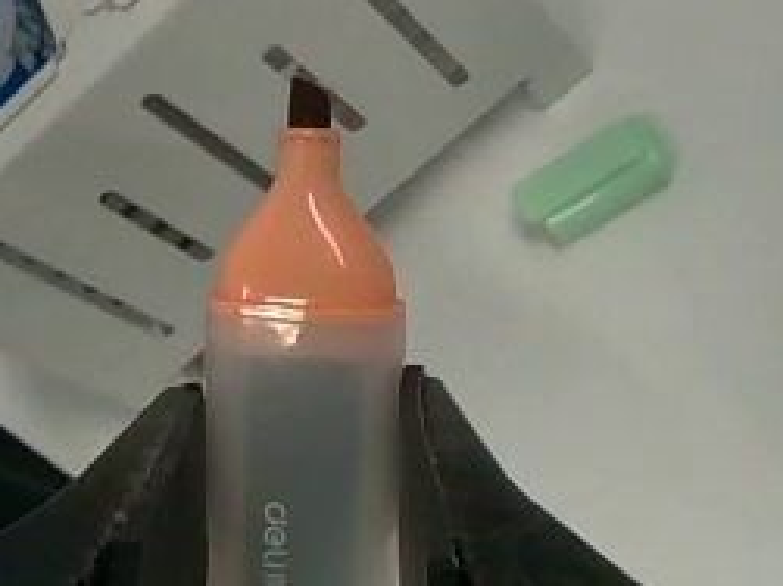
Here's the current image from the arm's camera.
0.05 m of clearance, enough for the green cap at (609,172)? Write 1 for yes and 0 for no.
1
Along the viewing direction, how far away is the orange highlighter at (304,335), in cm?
That's 13.7 cm.
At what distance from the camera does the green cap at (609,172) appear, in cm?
35.5 cm.
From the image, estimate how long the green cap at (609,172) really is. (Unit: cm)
4.7 cm end to end.
